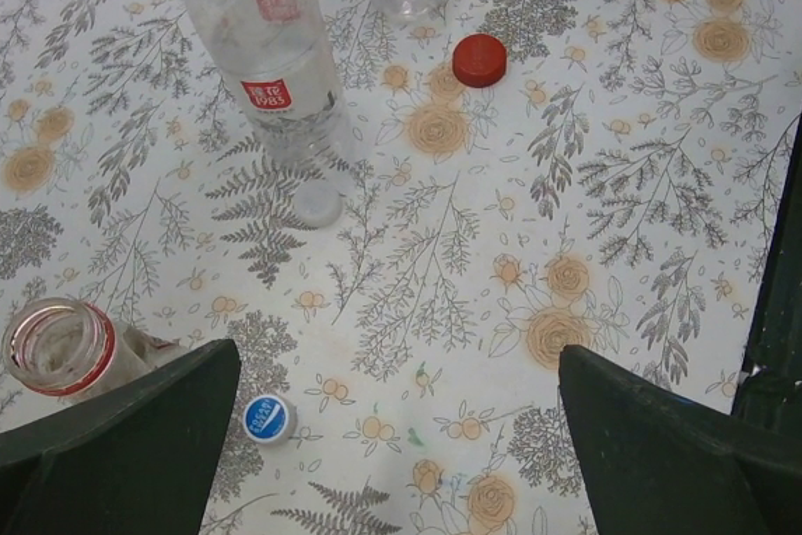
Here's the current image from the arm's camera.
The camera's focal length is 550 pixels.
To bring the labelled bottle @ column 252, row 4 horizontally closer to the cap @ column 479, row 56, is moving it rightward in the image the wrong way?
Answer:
No.
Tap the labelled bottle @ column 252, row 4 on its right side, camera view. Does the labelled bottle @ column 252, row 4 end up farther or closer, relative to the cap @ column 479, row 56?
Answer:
Farther.
